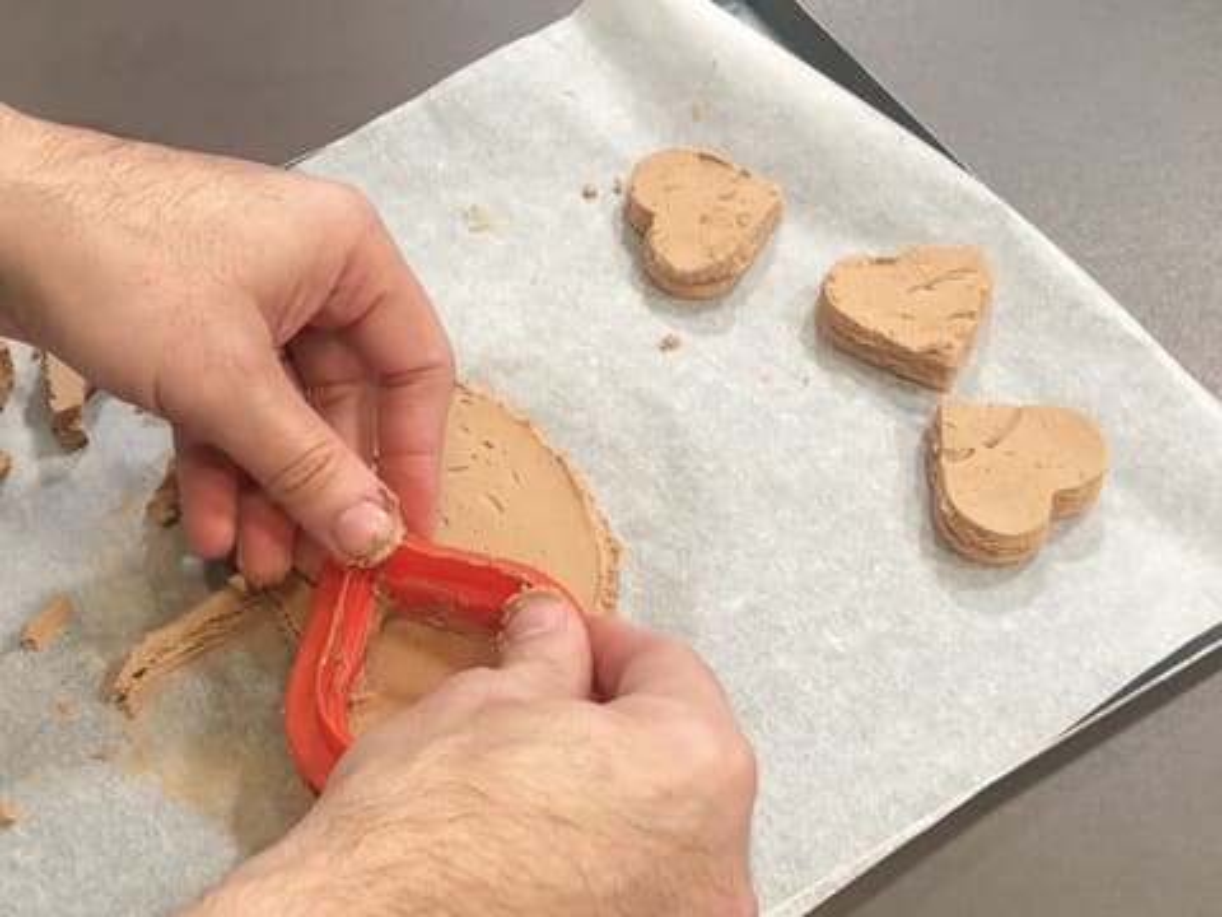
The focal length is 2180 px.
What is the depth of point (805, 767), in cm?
66.8
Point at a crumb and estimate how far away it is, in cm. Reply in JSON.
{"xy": [64, 401], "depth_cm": 71.5}
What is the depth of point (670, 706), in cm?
57.4
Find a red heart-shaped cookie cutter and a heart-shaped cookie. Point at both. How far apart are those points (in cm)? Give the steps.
Red heart-shaped cookie cutter: at (355, 615), depth ≈ 64.8 cm
Heart-shaped cookie: at (1009, 475), depth ≈ 70.6 cm
Difference across the image ≈ 20.9 cm
Depth difference = 70.6 − 64.8 = 5.8 cm
Total distance = √(difference across the image² + depth difference²) = √(20.9² + 5.8²) = 21.7 cm
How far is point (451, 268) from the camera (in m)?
0.768
